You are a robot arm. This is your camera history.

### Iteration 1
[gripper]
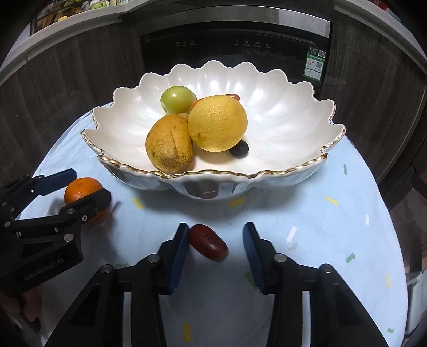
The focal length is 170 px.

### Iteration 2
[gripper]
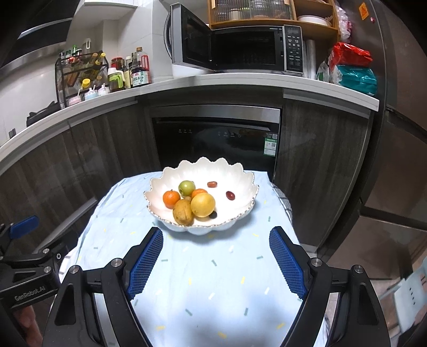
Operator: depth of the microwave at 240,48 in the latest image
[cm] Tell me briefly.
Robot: That's 57.4 cm.
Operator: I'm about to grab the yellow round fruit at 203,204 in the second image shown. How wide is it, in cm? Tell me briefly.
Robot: That'd be about 5.7 cm.
